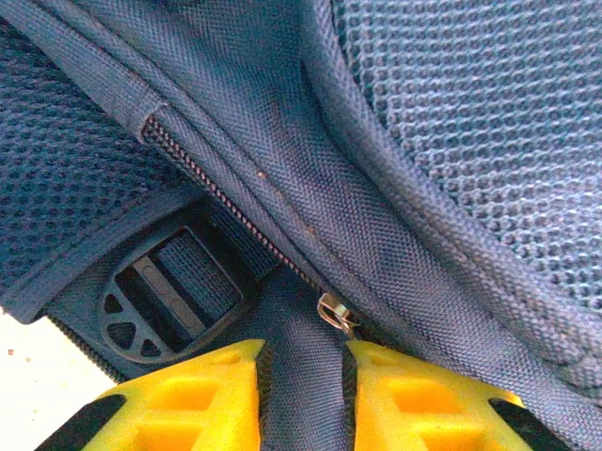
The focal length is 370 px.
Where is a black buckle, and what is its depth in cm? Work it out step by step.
Location: (162, 312)
Edges: (103, 336), (234, 250)
Size in pixels = √((234 − 103)² + (336 − 250)²) = 157 px
Actual size ≈ 4.0 cm
Distance = focal length × actual size / size in pixels = 370 × 4.0 / 157 = 9.4 cm
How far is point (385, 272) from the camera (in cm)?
7.4
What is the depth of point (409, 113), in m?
0.063
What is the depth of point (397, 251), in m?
0.072
